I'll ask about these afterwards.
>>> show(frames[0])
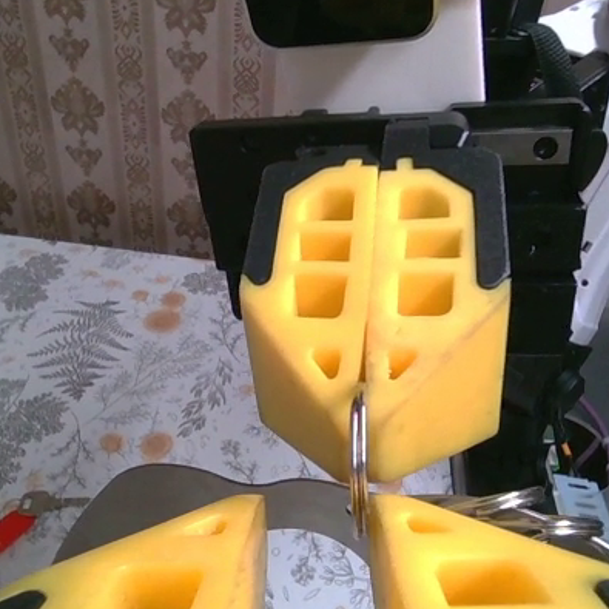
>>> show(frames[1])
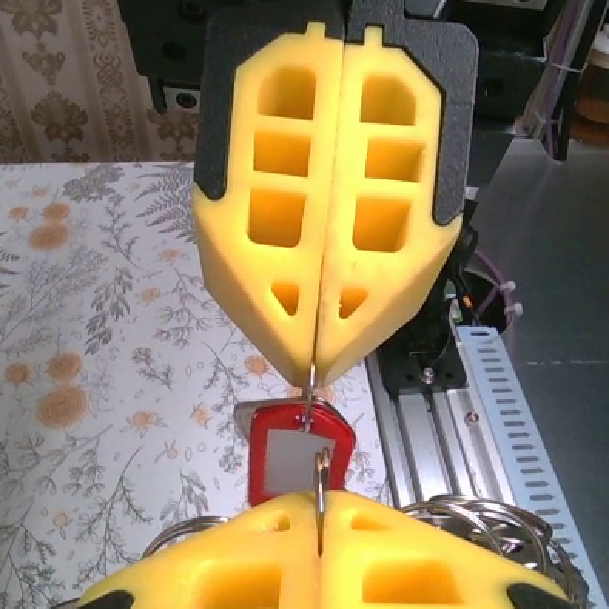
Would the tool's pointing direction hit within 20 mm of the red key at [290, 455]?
Yes.
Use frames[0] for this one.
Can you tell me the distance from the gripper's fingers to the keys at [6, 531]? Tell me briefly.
Around 435 mm to the keys at [6, 531].
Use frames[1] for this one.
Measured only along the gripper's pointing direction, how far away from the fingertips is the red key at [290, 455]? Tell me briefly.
About 20 mm along the axis.
